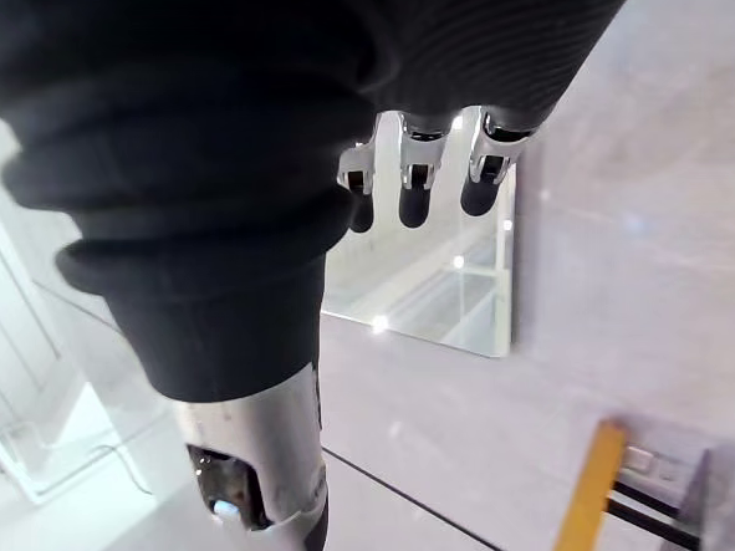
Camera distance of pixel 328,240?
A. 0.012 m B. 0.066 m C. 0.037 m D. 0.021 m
B.
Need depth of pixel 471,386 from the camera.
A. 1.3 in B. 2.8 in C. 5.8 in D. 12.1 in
D.
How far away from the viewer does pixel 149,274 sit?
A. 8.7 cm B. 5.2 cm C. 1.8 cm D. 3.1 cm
B.
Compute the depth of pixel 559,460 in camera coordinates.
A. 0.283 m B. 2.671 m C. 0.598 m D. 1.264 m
A.
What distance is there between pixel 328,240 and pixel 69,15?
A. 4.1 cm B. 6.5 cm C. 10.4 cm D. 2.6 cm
A.
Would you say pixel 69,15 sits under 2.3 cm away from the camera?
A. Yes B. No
B.
